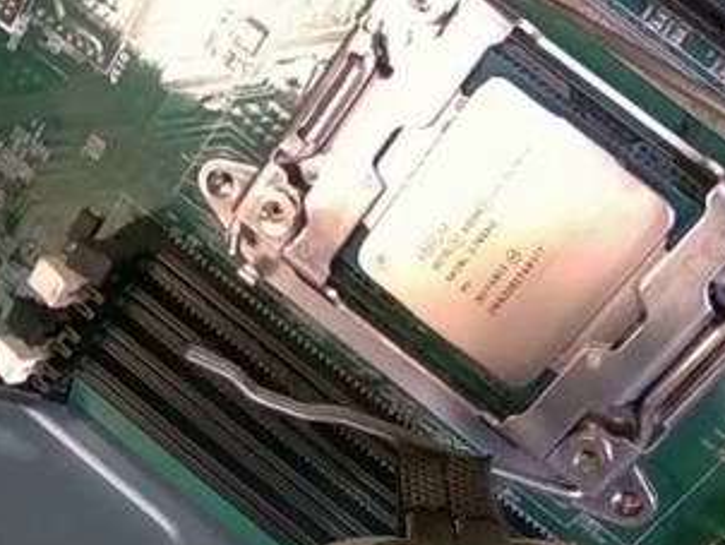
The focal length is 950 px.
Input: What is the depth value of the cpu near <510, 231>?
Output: 0.154 metres.
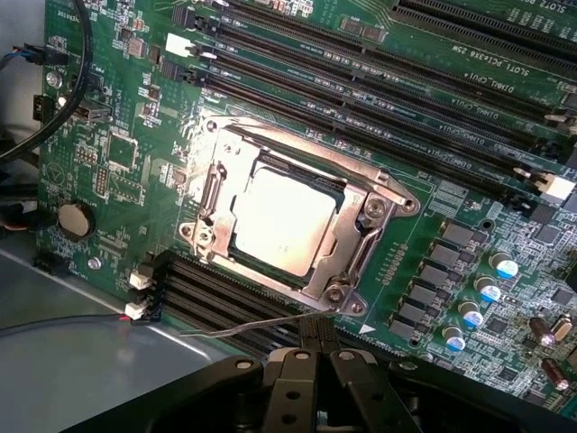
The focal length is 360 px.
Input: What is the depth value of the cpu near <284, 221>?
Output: 0.158 metres.
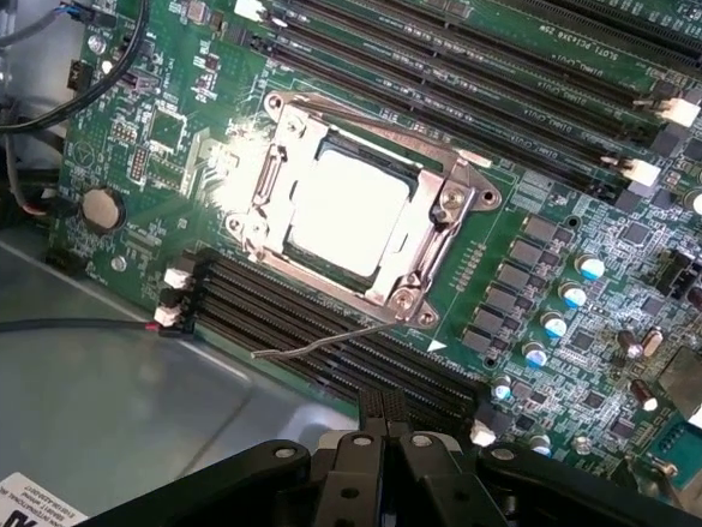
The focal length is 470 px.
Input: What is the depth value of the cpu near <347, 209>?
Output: 0.187 metres.
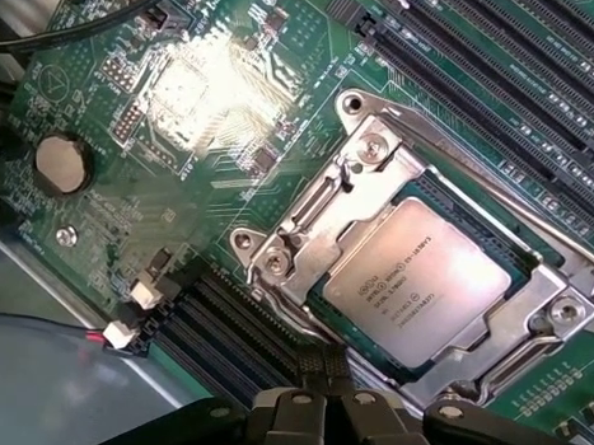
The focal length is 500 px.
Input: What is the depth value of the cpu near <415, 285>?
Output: 0.144 metres.
